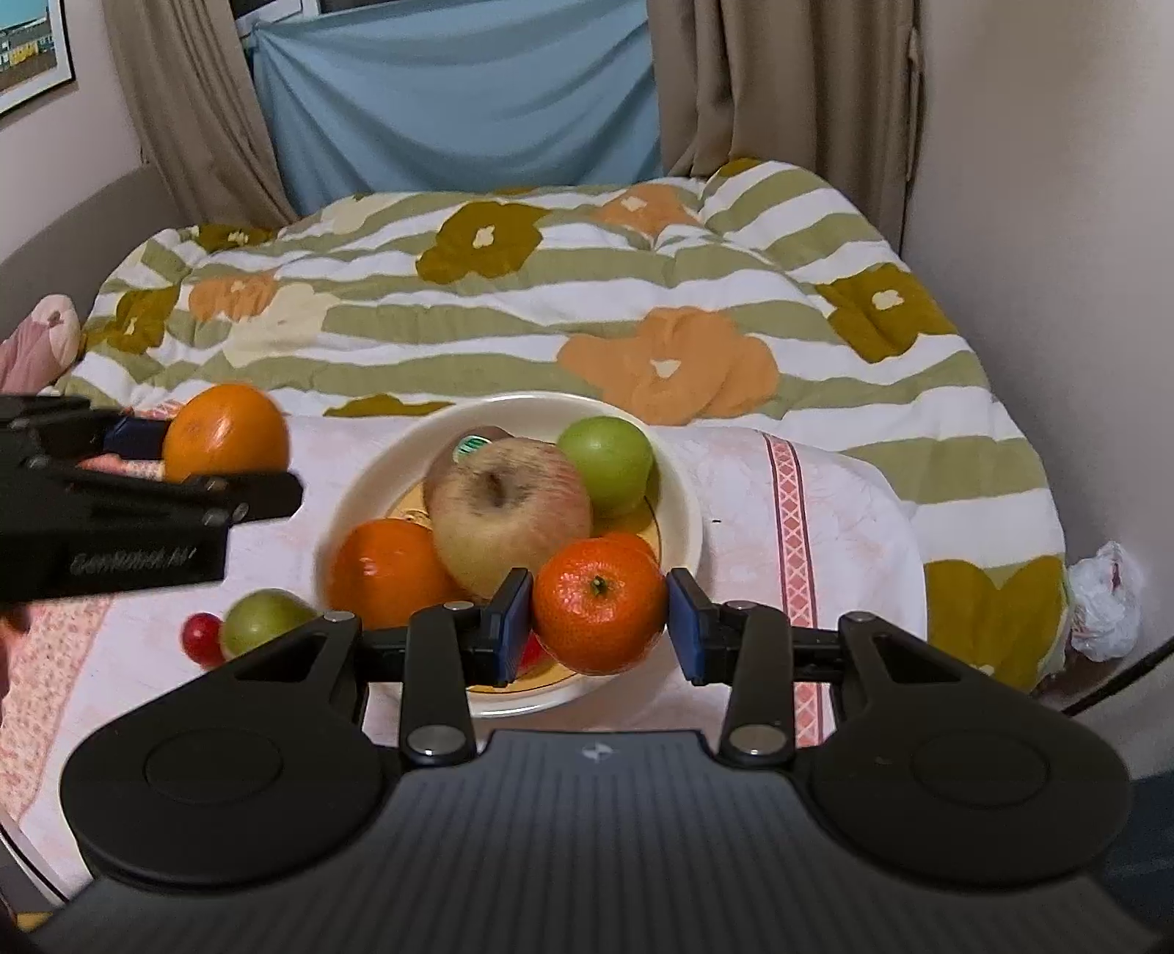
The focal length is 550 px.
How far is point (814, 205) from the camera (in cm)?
88.0
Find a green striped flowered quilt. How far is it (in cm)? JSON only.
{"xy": [743, 296], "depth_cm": 73.9}
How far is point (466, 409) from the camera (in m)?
0.333
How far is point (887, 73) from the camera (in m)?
0.898
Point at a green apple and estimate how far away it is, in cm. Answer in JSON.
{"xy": [609, 452], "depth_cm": 27.1}
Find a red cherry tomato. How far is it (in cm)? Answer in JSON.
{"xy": [202, 630], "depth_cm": 23.8}
